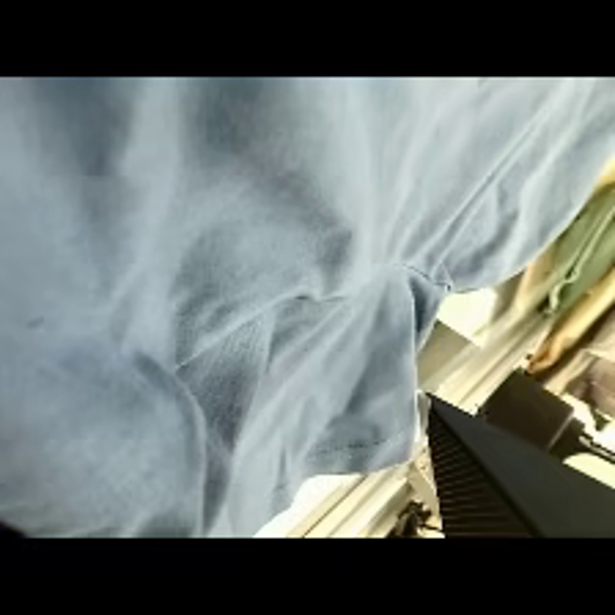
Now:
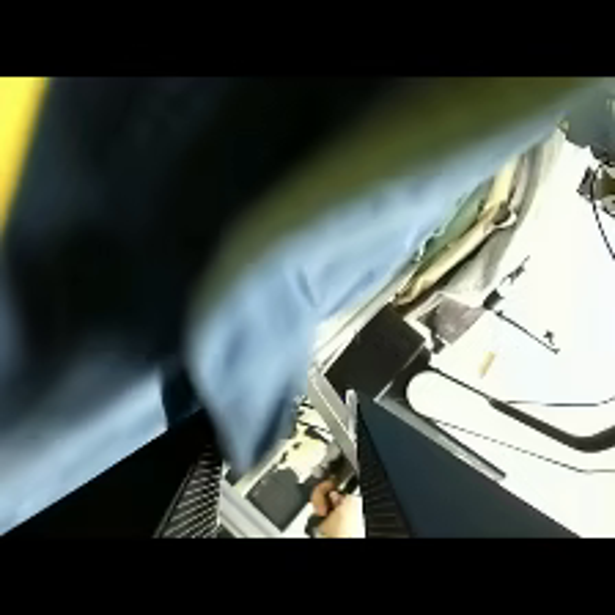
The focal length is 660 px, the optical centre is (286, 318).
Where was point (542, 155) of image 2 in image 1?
out of view
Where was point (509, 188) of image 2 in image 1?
out of view
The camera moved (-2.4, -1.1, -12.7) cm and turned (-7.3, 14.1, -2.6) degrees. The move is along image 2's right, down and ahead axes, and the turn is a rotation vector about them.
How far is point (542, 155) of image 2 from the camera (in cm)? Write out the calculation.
Match in image 1: out of view, so can't triangulate
Estimated depth ≈ 81.7 cm
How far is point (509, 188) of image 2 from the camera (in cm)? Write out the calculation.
Match in image 1: out of view, so can't triangulate
Estimated depth ≈ 83.3 cm
